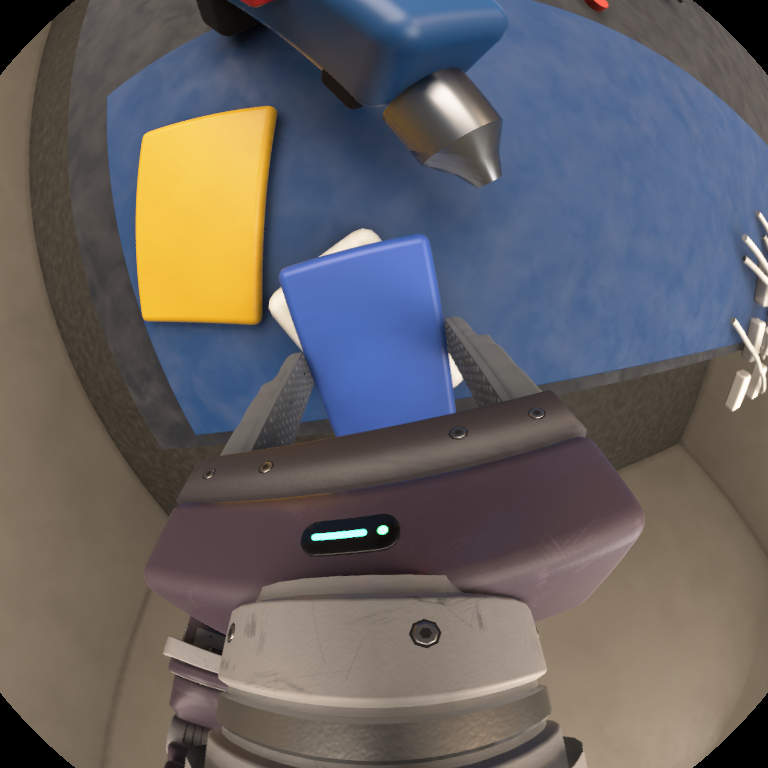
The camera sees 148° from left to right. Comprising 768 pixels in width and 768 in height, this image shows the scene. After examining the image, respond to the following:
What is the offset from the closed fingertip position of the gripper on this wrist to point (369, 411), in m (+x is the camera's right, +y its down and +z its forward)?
(-0.005, 0.039, 0.015)

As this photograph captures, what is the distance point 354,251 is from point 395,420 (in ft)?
0.374

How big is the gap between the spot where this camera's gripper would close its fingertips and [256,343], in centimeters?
12.2

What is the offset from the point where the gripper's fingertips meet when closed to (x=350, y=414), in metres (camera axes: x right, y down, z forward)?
(-0.018, 0.041, 0.016)

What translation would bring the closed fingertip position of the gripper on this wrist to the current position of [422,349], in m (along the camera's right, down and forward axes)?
(0.028, -0.001, -0.005)

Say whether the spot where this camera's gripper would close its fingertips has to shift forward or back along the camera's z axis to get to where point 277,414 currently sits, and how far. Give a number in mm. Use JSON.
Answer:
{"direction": "back", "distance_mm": 55}

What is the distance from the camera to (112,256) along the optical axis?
7.51 inches

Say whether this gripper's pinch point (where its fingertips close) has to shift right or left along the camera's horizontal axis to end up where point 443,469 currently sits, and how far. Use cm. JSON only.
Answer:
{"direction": "right", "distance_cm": 1.7}

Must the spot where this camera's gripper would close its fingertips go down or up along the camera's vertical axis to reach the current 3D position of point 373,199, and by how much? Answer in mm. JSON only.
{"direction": "up", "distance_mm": 116}

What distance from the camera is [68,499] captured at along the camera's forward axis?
2.724 ft

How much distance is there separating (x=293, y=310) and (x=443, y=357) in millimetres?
96

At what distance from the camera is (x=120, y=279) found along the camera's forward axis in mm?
204

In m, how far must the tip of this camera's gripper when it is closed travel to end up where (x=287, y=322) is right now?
0.076

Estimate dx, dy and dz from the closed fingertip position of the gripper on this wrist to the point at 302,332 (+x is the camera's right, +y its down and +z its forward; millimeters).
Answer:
(-44, -11, -13)

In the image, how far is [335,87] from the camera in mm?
89

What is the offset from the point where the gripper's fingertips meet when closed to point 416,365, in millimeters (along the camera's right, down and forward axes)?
(25, 8, 0)

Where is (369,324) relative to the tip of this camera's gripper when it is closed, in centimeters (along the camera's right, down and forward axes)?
(-0.4, -1.5, -1.4)

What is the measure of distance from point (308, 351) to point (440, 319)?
0.270 ft

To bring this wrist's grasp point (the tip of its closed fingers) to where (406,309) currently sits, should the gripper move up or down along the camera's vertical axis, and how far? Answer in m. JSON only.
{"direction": "up", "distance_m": 0.023}

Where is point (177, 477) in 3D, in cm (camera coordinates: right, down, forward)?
(-121.5, 55.0, 139.5)
